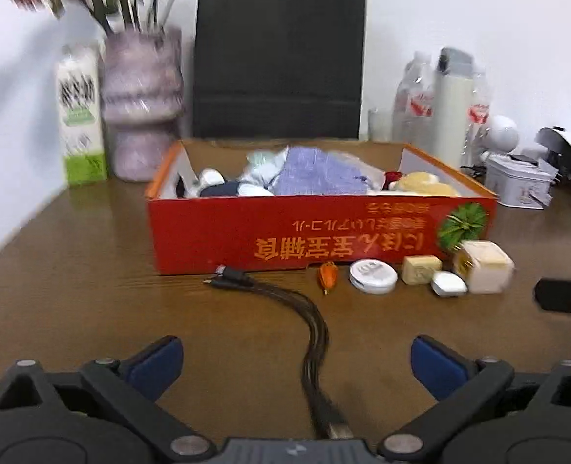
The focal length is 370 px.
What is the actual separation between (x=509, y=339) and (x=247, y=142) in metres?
0.39

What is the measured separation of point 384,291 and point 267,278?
9.7 centimetres

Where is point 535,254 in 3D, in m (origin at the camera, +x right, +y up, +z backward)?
(0.295, -0.023, -0.359)

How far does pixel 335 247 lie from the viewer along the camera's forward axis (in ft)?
1.01

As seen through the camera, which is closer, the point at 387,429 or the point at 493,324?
the point at 387,429

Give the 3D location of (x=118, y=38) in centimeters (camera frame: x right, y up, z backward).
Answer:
(-24.0, 27.8, -43.1)

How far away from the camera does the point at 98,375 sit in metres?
0.08

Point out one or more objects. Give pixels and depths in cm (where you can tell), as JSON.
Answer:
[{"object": "black multi-head cable", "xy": [317, 334]}, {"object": "round white tin", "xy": [372, 274], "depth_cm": 29.8}, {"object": "red cardboard box", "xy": [321, 234], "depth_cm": 30.0}, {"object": "beige block", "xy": [420, 267], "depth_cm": 29.4}, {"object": "white earbud case", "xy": [448, 284], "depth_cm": 27.9}, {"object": "cream cube charger", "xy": [487, 266], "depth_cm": 27.7}]

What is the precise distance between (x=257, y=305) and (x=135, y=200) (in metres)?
0.28

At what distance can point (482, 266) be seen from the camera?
0.28 meters

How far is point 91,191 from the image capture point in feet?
1.62

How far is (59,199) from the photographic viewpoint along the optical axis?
46.9 cm

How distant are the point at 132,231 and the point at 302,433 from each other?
293 millimetres

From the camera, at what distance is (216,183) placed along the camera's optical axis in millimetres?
416

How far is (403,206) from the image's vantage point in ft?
0.98

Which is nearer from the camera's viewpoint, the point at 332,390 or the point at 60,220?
the point at 332,390

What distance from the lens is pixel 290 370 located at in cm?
21.2

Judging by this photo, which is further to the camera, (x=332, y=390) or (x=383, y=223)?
(x=383, y=223)
